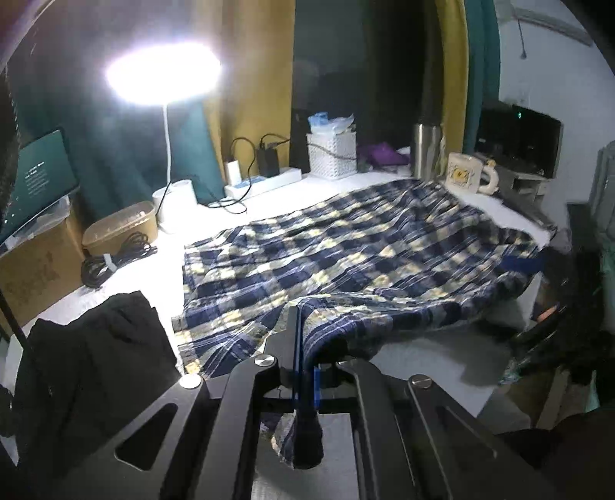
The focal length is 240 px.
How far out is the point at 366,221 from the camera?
371 mm

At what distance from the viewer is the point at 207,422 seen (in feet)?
0.183

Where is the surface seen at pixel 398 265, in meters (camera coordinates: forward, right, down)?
(0.248, 0.103, 0.013)

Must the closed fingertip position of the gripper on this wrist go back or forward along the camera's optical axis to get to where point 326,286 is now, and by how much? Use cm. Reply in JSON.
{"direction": "forward", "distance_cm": 9.3}

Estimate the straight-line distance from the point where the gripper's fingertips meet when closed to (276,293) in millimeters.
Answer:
96

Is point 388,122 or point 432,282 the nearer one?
point 432,282

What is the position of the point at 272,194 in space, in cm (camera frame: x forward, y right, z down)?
(52.5, -7.5, -13.8)

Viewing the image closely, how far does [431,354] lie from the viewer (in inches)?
7.29

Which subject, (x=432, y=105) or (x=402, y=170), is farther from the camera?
(x=432, y=105)

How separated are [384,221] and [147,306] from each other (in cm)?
36.5

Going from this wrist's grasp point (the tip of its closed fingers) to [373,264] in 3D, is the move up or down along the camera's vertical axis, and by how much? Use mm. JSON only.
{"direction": "up", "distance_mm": 24}

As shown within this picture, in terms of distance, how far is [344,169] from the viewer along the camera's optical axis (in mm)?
569

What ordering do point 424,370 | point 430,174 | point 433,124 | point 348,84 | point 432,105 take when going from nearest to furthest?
1. point 424,370
2. point 433,124
3. point 430,174
4. point 348,84
5. point 432,105

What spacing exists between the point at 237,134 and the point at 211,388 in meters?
0.550

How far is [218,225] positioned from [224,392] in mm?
394

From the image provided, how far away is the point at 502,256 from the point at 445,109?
2.404ft

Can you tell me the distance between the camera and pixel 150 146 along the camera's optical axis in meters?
0.359

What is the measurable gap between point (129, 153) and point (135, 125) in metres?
0.058

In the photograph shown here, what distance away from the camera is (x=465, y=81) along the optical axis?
0.536 metres

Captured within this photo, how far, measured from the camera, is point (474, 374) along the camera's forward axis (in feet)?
0.513

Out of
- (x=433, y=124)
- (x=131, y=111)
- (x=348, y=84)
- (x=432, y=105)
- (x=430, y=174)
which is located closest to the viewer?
(x=131, y=111)

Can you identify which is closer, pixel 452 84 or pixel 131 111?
pixel 131 111

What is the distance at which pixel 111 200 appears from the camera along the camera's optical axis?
14.61 inches

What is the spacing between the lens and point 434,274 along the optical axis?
0.758 ft

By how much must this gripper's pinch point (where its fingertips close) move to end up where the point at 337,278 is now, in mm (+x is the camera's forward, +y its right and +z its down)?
(102, 32, -11)

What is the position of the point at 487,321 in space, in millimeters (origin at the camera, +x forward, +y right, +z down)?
(165, 170, 62)

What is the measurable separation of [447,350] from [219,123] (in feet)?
1.767
